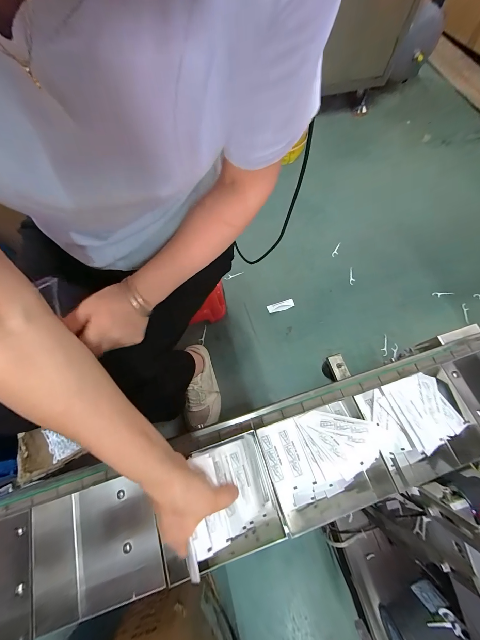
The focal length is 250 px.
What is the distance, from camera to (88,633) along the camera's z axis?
1.468 ft

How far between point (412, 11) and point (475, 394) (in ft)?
4.55

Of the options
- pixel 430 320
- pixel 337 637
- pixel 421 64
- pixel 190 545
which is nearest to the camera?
pixel 190 545

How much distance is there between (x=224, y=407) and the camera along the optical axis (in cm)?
73.2

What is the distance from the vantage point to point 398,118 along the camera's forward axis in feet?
3.92

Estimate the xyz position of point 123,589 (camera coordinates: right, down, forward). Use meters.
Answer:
(-0.166, 0.384, 0.354)

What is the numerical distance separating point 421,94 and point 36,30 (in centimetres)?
171.6

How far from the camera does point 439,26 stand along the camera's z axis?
1.15 metres

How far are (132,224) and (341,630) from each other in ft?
3.12

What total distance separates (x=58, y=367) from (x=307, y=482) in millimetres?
344

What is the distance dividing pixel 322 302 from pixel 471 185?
101.0 cm

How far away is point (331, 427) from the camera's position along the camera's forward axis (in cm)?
35.5

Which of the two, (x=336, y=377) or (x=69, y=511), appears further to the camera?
(x=336, y=377)

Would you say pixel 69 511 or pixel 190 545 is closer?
pixel 190 545

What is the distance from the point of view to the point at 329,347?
792mm

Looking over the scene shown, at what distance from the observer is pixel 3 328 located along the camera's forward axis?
196 millimetres

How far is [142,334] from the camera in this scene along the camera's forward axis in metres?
0.35

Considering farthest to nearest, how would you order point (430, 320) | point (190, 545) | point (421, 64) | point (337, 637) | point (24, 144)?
point (421, 64), point (430, 320), point (337, 637), point (190, 545), point (24, 144)

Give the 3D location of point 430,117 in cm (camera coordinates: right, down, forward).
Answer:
(90.9, -97.0, 118.8)

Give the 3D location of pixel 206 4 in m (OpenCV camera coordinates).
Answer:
(-0.018, -0.173, 0.136)

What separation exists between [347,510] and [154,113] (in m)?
0.54

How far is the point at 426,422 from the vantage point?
35.7cm

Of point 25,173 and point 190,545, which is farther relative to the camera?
point 190,545
